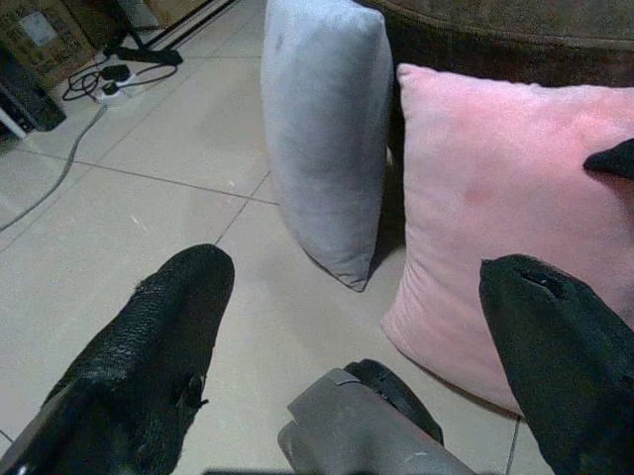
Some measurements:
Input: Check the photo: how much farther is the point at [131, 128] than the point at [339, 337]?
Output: 58.1 cm
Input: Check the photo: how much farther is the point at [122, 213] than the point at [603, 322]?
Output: 88.4 cm
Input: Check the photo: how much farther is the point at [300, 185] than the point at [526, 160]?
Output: 24.3 cm
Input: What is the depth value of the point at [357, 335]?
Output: 62.1 cm
